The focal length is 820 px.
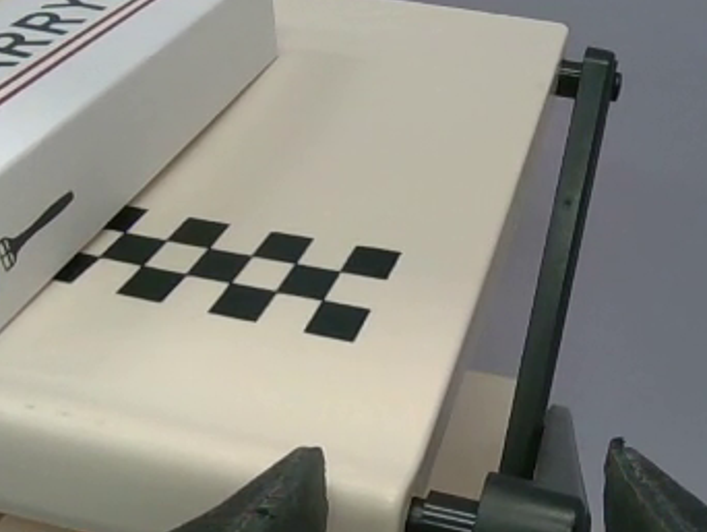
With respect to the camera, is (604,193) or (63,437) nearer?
(63,437)

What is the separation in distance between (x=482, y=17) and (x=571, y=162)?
7.1 cm

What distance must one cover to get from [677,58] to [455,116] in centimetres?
17.8

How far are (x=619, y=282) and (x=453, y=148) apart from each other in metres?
0.254

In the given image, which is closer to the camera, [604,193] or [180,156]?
[180,156]

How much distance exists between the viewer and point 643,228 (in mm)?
446

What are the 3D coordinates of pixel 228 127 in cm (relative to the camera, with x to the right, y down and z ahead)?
(-3.8, -4.3, 27.1)

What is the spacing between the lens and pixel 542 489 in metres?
0.158

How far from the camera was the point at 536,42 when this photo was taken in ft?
1.030

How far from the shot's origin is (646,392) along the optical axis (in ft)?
1.704

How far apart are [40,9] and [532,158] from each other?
5.96 inches

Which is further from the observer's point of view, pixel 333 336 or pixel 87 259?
pixel 87 259

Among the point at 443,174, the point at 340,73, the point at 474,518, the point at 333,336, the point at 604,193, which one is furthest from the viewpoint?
the point at 604,193

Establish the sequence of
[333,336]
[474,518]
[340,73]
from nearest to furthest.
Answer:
[474,518]
[333,336]
[340,73]

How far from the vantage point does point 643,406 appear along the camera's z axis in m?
0.527

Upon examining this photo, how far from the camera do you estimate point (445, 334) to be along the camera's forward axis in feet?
0.623

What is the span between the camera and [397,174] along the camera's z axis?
24.7 cm

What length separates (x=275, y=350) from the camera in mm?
188

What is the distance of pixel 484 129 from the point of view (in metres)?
0.266

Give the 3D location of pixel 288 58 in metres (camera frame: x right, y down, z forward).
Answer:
(-0.022, -0.073, 0.307)

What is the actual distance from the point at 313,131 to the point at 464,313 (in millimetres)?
97

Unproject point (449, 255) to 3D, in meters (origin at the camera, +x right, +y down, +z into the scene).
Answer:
(0.026, -0.003, 0.215)

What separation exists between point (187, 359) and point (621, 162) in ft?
1.020
